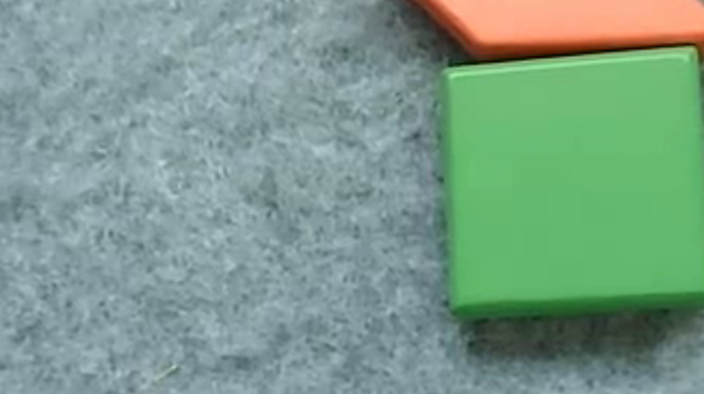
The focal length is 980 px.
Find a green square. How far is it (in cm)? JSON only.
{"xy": [577, 174], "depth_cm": 13.0}
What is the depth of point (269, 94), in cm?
14.9
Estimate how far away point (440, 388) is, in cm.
14.0
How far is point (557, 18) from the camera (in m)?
0.13
